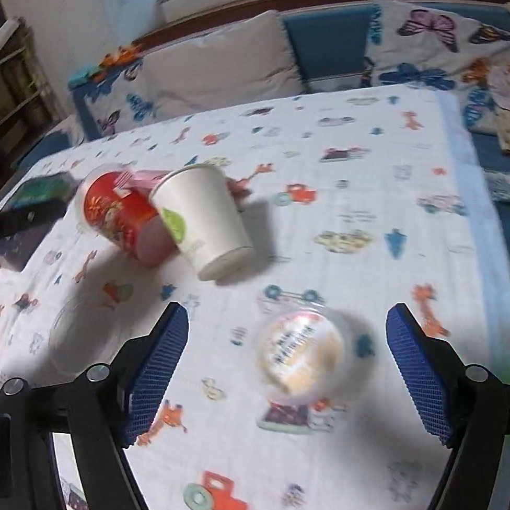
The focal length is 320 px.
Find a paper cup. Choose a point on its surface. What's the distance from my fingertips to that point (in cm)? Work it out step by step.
Where the fingertips would meet: pixel (289, 312), depth ~ 12.9 cm
Paper cup: pixel (195, 205), depth ~ 25.0 cm
Forward = object depth - fingertip depth = 25.0 - 12.9 = 12.1 cm
Right of the fingertips ~ -7.4 cm
Down from the fingertips ~ -5.0 cm
Total distance = sqrt(forward**2 + right**2 + down**2) = sqrt(12.1**2 + (-7.4)**2 + (-5.0)**2) = 15.0 cm
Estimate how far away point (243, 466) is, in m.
0.163
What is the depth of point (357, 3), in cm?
104.0
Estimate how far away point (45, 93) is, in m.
1.518
